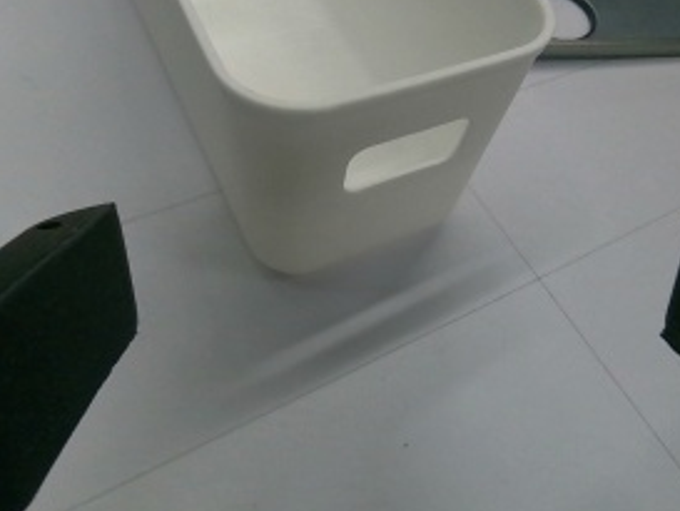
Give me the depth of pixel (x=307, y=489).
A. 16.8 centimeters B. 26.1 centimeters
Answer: A. 16.8 centimeters
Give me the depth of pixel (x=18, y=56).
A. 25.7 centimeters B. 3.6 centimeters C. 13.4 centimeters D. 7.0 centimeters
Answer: A. 25.7 centimeters
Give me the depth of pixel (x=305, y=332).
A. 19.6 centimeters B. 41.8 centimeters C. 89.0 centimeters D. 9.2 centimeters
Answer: A. 19.6 centimeters
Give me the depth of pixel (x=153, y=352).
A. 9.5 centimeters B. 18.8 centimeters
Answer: B. 18.8 centimeters
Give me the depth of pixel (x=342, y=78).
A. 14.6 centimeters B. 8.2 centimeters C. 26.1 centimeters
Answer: C. 26.1 centimeters
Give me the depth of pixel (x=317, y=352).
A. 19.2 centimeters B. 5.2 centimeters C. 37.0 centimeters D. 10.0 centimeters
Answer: A. 19.2 centimeters
